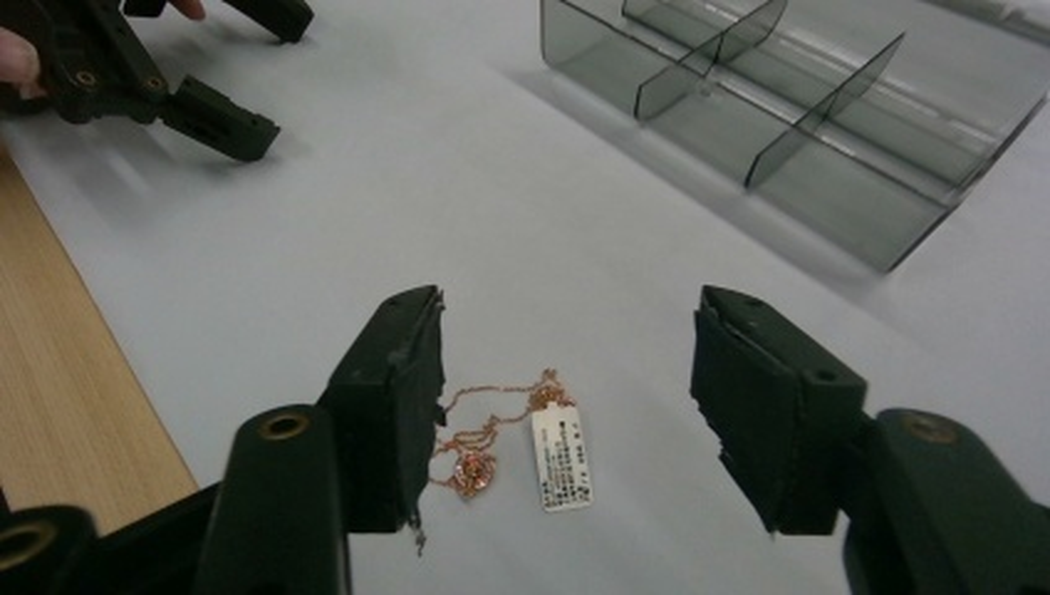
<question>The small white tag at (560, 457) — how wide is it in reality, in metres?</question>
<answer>0.016</answer>
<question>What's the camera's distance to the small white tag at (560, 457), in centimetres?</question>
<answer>16.8</answer>
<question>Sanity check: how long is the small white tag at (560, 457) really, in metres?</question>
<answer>0.033</answer>
